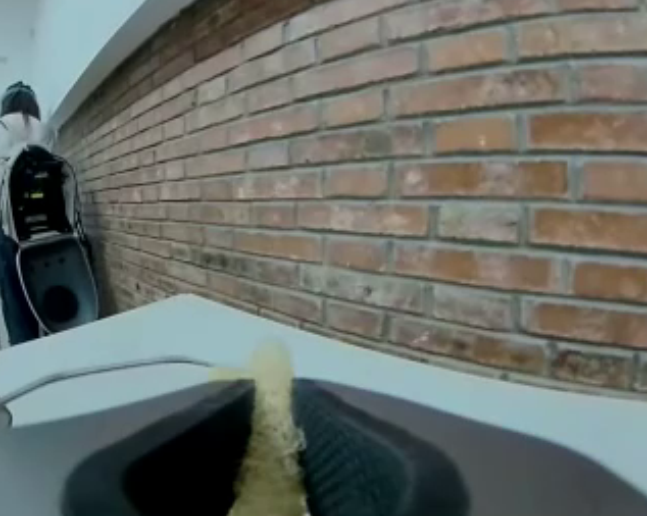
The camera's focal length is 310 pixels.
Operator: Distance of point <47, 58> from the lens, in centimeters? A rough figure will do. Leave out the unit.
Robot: 106
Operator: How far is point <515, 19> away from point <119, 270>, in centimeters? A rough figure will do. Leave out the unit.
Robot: 142
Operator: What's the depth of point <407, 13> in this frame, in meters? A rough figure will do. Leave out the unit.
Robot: 0.37
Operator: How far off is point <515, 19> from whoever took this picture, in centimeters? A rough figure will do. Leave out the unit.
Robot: 31
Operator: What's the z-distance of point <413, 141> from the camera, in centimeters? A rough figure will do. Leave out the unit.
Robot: 42
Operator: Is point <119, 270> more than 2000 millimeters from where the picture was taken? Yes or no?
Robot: No
